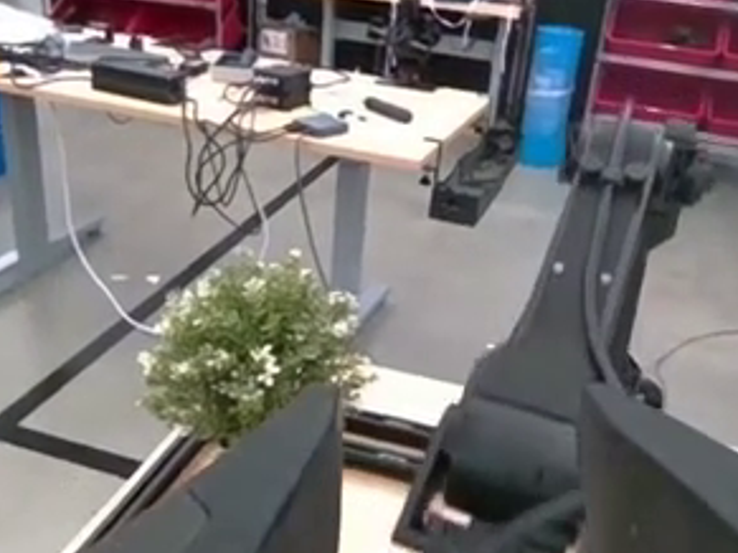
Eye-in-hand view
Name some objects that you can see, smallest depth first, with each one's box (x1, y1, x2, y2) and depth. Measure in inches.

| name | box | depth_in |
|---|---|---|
| green potted plant | [139, 254, 370, 446] | 26.5 |
| red plastic bin | [606, 0, 723, 66] | 180.1 |
| red plastic bin | [593, 63, 708, 124] | 185.1 |

